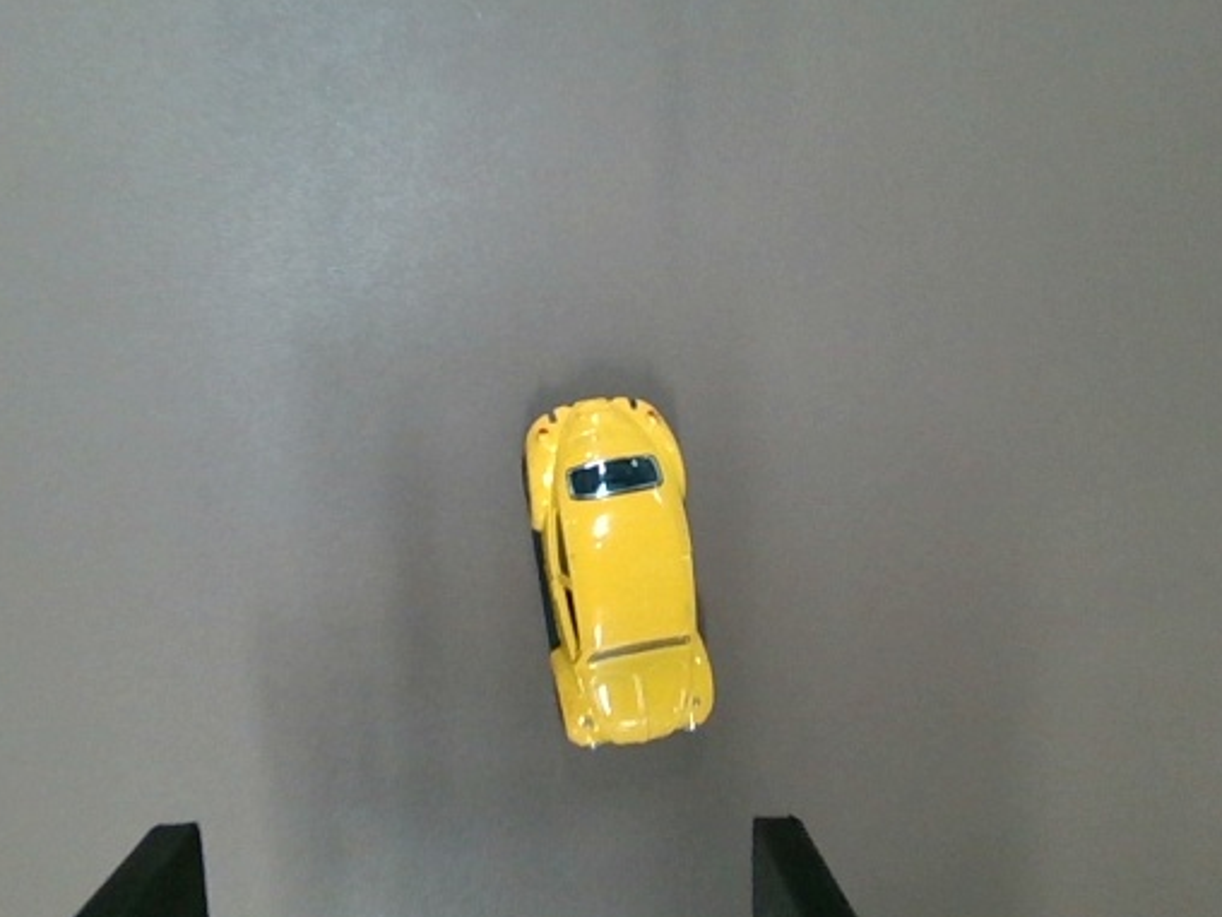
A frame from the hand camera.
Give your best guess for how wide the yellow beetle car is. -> approximately 45mm
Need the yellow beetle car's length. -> approximately 106mm
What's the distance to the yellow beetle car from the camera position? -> approximately 266mm
